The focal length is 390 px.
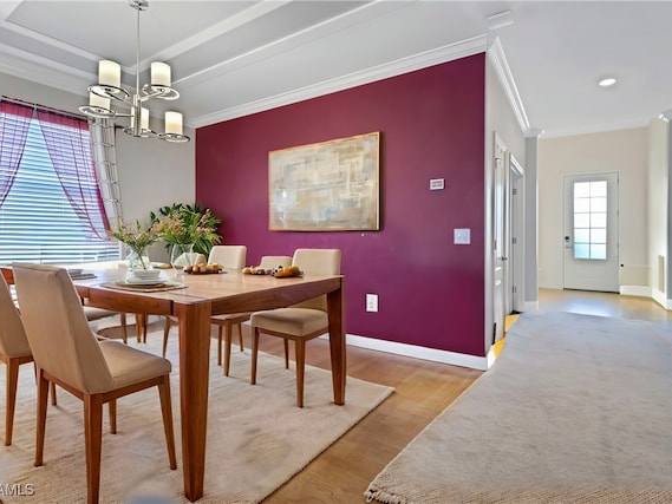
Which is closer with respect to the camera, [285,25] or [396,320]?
[285,25]

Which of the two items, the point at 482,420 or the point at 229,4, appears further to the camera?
the point at 229,4

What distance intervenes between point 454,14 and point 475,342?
2.39 m

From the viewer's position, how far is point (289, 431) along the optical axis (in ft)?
6.37

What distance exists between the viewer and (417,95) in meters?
3.31

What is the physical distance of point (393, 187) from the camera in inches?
137

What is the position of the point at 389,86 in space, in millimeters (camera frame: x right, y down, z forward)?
(476, -1484, 3466)

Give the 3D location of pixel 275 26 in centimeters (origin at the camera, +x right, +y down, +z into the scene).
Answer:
(-45, -168, 286)

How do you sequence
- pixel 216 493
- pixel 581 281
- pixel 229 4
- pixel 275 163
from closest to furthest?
pixel 216 493, pixel 229 4, pixel 275 163, pixel 581 281

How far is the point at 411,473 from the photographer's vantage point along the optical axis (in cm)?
160

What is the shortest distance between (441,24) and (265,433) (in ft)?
9.49

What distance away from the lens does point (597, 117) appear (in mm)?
5337

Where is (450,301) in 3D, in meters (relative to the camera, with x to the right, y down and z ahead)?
(0.94, 0.41, 3.17)

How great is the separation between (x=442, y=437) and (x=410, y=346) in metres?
1.45

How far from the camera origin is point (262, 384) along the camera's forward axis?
2558mm

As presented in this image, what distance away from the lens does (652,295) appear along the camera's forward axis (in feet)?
20.5

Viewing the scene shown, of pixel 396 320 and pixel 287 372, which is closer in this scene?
pixel 287 372

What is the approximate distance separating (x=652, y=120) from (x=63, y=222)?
25.6ft

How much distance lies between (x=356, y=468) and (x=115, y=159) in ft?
12.8

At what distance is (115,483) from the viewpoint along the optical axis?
1501 mm

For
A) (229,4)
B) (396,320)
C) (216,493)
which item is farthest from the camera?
(396,320)

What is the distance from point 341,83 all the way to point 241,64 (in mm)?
941

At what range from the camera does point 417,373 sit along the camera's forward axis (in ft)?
9.50
